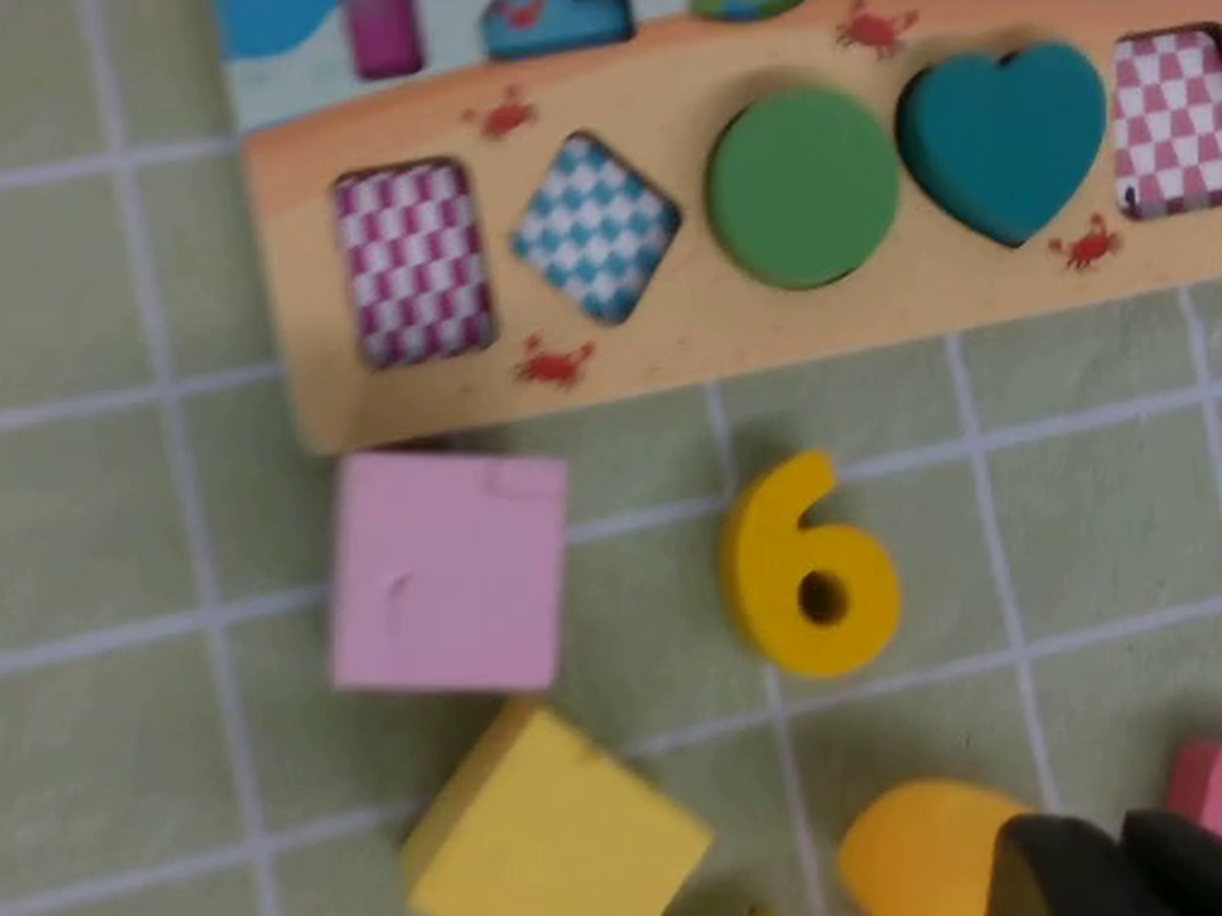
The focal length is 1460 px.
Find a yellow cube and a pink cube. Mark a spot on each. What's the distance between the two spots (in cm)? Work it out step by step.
Yellow cube: at (550, 856), depth ≈ 23.5 cm
Pink cube: at (447, 574), depth ≈ 23.5 cm
Gap in the image plane ≈ 4.8 cm
Depth gap = 23.5 − 23.5 = 0.0 cm
Total distance = √(gap in the image plane² + depth gap²) = √(4.8² + 0.0²) = 4.8 cm
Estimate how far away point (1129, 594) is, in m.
0.29
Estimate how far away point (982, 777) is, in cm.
28.6
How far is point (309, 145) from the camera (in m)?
0.27
